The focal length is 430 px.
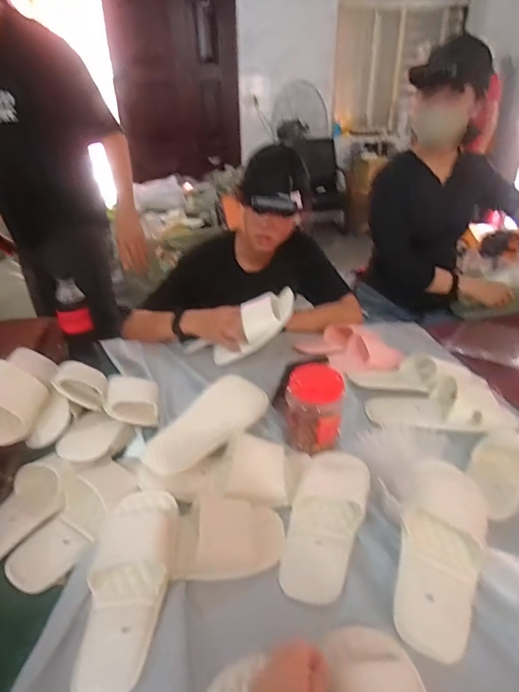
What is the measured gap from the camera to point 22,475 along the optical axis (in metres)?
0.626

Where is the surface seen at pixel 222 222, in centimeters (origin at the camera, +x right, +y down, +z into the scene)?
(-20.1, -66.8, 232.7)

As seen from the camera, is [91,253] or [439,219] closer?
[439,219]

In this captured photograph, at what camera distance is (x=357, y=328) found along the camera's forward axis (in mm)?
1052

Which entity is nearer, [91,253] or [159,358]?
[159,358]

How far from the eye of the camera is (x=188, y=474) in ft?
2.113

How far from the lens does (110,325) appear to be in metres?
1.428

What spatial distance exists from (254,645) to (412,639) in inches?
6.74

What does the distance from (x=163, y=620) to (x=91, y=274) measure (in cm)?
118.0

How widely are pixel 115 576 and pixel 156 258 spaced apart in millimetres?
1611

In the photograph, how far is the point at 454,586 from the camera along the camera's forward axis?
1.642 feet

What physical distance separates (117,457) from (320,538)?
35.7cm

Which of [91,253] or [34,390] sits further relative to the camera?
[91,253]

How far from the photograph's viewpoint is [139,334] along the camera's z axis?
110.8 centimetres

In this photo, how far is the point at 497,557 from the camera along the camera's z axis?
0.526 metres

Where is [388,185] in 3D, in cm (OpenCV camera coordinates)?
(36.9, -46.3, 125.3)

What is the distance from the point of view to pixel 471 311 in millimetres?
1296

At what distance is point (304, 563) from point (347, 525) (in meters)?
0.084

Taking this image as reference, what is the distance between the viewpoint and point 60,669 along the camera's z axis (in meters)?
0.424

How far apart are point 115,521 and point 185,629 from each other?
0.540 feet

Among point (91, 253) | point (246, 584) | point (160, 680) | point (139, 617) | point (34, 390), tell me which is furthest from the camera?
point (91, 253)

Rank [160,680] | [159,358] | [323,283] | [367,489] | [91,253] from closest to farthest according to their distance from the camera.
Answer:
[160,680] < [367,489] < [159,358] < [323,283] < [91,253]

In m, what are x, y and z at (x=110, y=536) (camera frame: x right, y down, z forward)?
(-0.195, 0.249, 0.545)
